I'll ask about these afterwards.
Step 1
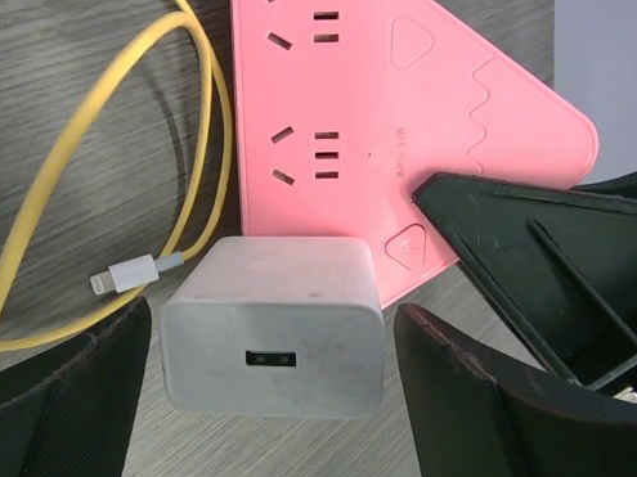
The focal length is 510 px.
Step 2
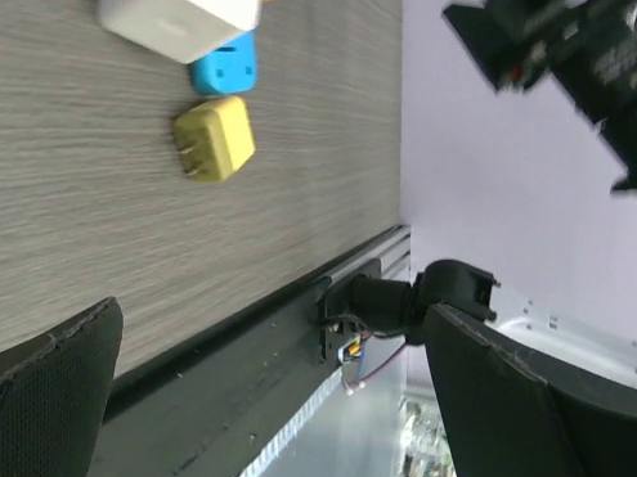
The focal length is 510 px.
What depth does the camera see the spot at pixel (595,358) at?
~500mm.

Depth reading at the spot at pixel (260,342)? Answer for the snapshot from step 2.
~401mm.

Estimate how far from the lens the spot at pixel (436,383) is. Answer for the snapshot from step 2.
~141mm.

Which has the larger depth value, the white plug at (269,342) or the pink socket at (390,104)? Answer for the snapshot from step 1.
The pink socket.

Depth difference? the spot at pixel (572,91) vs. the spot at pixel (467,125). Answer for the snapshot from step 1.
~208mm.

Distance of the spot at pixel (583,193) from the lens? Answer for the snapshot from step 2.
~773mm.

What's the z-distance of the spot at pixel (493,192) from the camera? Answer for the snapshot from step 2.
~819mm.

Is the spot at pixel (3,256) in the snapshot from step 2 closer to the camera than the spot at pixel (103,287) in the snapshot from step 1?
No.

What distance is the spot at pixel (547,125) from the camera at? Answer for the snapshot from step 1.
~160mm.

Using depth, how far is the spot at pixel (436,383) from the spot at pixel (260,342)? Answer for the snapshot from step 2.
~275mm.

